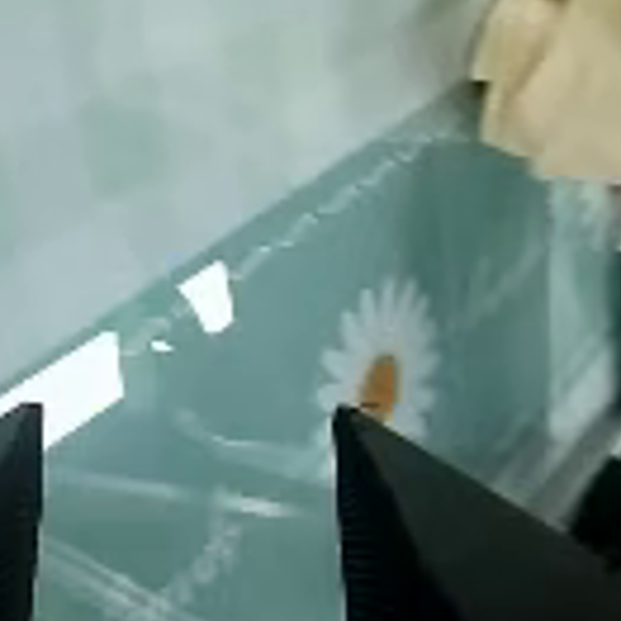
Query: Estimate the distance between the camera and the spot at <514, 424>. Measure in cm. Reply in plain English.
Result: Depth: 73.2 cm.
Query: Measure the spot at <54, 301> to the spot at <35, 343>, straight line. Measure in cm. Reply in plain English.
Result: Best guess: 1.6 cm.
Query: How much more depth does the spot at <476, 139> have than the spot at <54, 301> (cm)? Reply in plain English.
Result: That's about 22.4 cm.
Query: From the camera's point of view, which is nearer: the spot at <334, 372> or the spot at <457, 452>? Reply in plain English.
Result: The spot at <334, 372>.
Query: Would the spot at <139, 144> be more than 53 cm from the camera in this shot?
Result: Nope.
Query: How far is it from the spot at <476, 139> over to the spot at <457, 452> (cm)? Reply in plain English.
Result: They're about 18.3 cm apart.
Query: How much distance lies between the spot at <334, 372> and the spot at <139, 144>, point to point (cm)? Reply in plain English.
Result: roughly 18.1 cm
Query: What's the depth to the spot at <35, 343> (cm)? Reply in plain English.
Result: Roughly 39.2 cm from the viewpoint.
